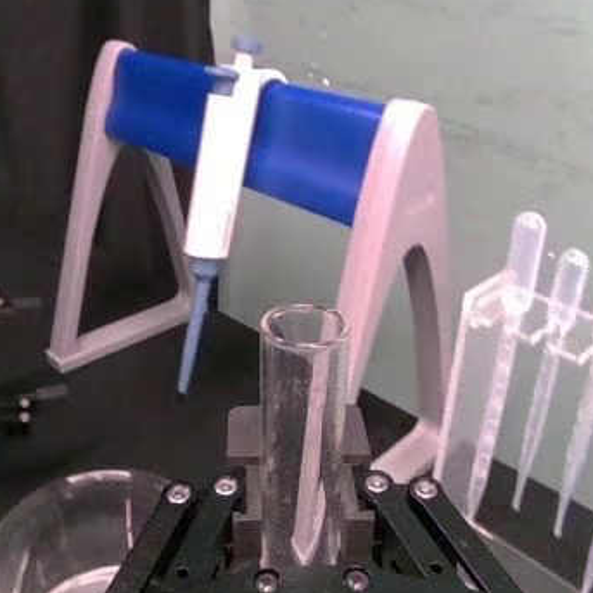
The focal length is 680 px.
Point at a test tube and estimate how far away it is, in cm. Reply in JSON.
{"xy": [296, 369], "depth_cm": 13.0}
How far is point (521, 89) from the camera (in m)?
0.713
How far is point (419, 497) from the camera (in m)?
0.133
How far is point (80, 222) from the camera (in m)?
0.571
